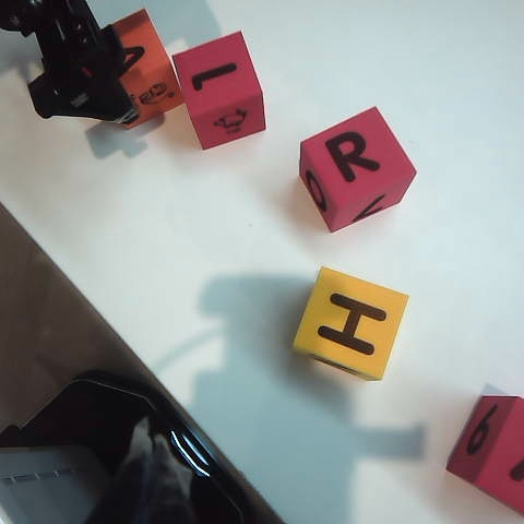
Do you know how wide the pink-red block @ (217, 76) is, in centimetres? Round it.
5

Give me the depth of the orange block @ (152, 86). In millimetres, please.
353

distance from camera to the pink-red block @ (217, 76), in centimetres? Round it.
33

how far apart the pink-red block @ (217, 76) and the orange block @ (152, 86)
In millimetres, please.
51

